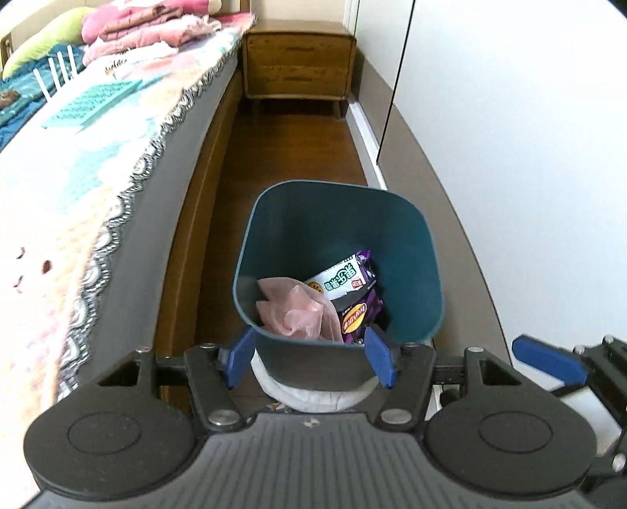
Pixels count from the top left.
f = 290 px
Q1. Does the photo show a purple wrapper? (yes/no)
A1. Yes.

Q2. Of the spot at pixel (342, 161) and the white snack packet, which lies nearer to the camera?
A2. The white snack packet.

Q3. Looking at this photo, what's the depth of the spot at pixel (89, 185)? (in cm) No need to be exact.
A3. Approx. 31 centimeters.

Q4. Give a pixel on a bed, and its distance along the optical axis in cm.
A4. (97, 176), 32 centimeters

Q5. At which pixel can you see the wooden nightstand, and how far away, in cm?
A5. (298, 65), 107 centimeters

